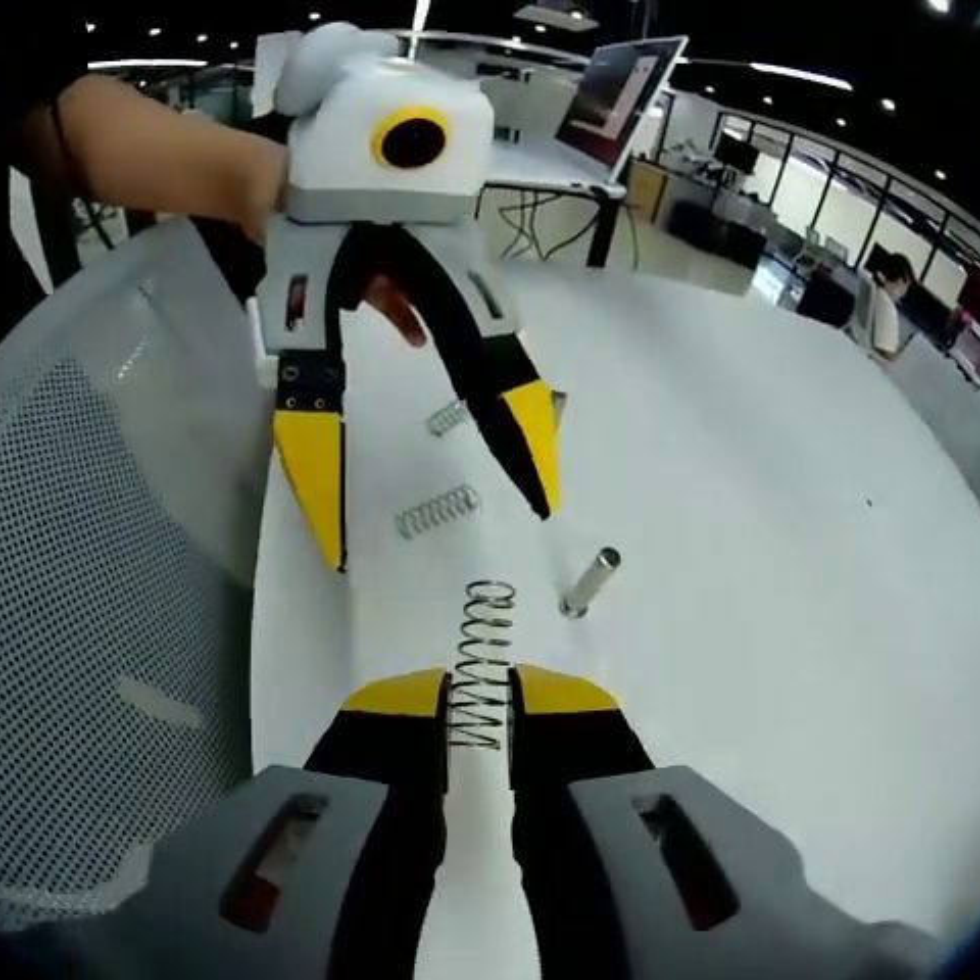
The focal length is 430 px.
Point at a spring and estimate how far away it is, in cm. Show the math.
Location: (462, 499)
Edges: (398, 530), (476, 494)
Apparent size = √((476 − 398)² + (530 − 494)²) = 86 px
True size ≈ 5.5 cm
Depth = focal length × true size / apparent size = 430 × 5.5 / 86 = 27.5 cm
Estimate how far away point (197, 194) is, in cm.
16.4
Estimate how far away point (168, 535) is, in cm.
19.8
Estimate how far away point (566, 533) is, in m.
0.27
